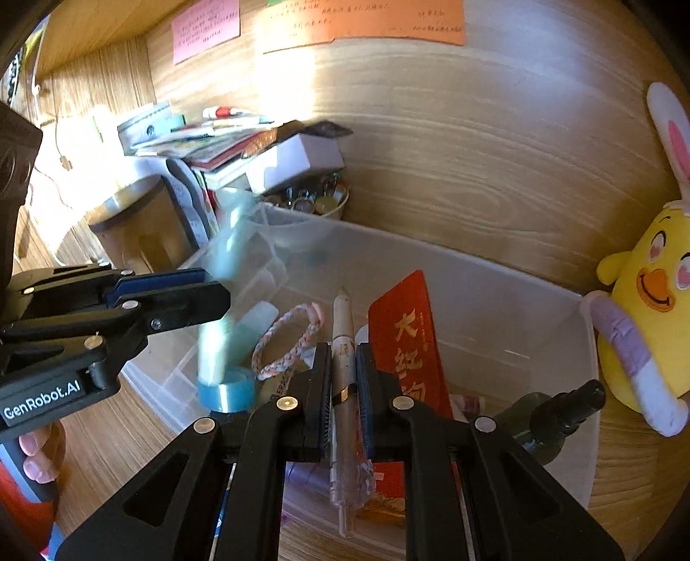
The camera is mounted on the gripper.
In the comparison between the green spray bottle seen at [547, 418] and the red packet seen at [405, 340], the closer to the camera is the green spray bottle.
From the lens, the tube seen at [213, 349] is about 14 cm away.
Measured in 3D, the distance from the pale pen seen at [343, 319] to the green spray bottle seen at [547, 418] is 11 cm.
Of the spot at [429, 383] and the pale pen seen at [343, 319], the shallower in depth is the spot at [429, 383].
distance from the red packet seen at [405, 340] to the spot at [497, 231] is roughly 18 cm
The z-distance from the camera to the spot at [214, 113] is 26 cm.
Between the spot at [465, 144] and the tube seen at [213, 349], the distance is 25 cm.
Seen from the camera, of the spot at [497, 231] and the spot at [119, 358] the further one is the spot at [497, 231].
